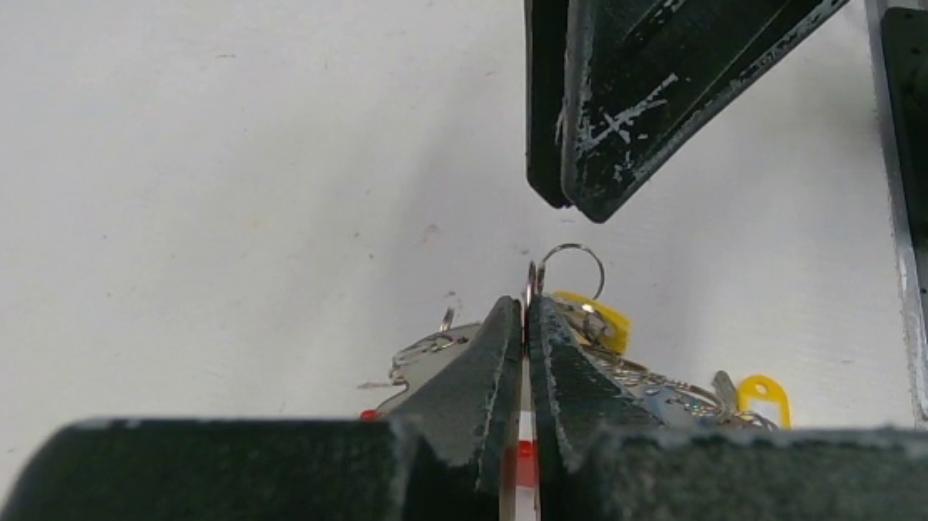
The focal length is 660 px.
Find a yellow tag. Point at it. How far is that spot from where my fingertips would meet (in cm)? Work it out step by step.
Where the fingertips would meet: at (530, 311), depth ≈ 14.9 cm
Yellow tag: at (760, 396), depth ≈ 28.5 cm
Ahead = object depth − fingertip depth = 28.5 − 14.9 = 13.6 cm
Right of the fingertips ≈ 10.1 cm
Down from the fingertips ≈ 5.4 cm
Distance = √(ahead² + right² + down²) = √(13.6² + 10.1² + 5.4²) = 17.8 cm
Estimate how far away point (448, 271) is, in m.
0.327
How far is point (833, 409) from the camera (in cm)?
28.3
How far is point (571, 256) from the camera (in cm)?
33.2
